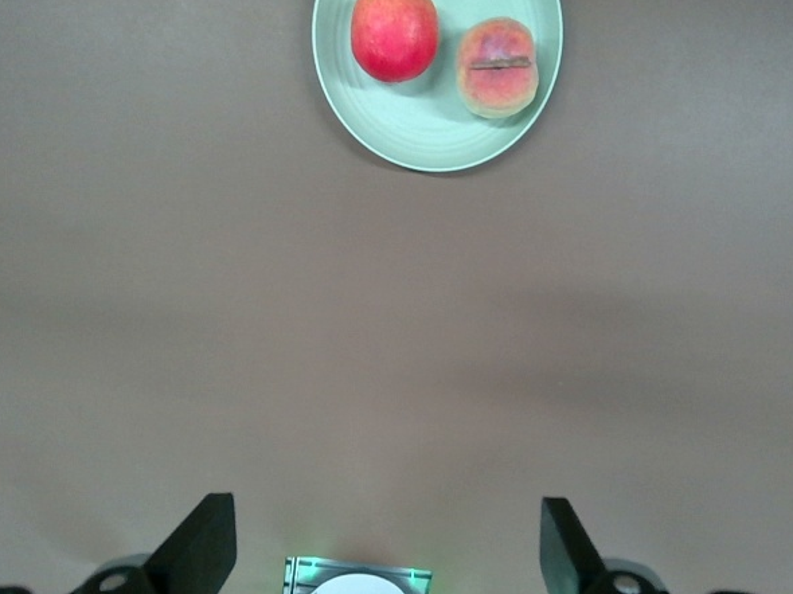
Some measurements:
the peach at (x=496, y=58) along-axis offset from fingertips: 30.1 cm
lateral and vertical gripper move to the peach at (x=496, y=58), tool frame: Right 7.2 cm / up 24.6 cm
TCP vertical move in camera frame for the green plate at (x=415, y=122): Up
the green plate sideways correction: Right 0.4 cm
